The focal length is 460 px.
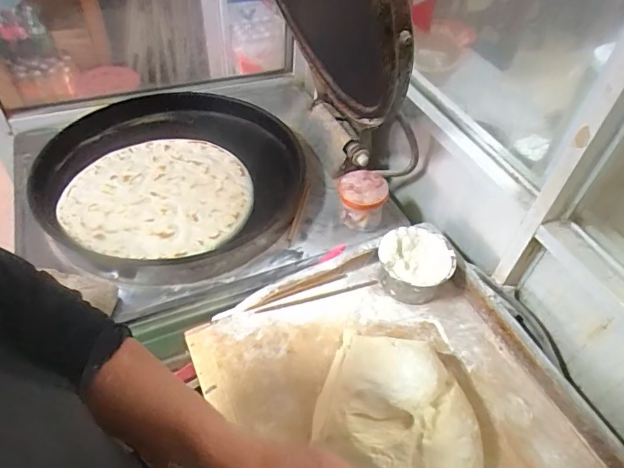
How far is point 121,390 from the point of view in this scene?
386 mm

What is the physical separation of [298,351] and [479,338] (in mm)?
309

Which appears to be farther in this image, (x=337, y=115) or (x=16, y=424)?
(x=337, y=115)

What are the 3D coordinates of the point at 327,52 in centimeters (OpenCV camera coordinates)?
(3.2, -38.6, 97.0)

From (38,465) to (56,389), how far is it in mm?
49

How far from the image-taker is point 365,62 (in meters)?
0.78

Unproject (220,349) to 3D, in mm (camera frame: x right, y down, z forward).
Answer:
(-151, 190, 752)

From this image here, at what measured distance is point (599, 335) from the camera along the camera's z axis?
2.177 ft

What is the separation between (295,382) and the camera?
72.3 centimetres

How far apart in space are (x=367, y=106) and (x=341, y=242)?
0.880ft

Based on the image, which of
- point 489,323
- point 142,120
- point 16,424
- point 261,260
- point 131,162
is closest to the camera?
point 16,424

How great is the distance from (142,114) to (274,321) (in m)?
0.72

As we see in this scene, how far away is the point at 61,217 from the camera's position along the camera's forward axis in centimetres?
86.8

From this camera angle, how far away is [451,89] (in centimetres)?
118.9

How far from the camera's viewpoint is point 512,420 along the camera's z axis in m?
0.69

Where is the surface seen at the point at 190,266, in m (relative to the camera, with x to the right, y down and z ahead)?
(-0.215, 0.058, 0.807)

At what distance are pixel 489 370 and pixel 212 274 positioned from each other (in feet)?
1.68

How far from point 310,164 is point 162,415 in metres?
0.79

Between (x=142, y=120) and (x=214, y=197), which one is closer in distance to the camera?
(x=214, y=197)

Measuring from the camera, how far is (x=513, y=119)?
1206mm

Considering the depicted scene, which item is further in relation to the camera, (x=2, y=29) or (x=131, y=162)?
(x=2, y=29)

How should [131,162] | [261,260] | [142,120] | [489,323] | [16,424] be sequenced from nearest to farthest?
[16,424]
[489,323]
[261,260]
[131,162]
[142,120]

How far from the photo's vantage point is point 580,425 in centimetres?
66.4
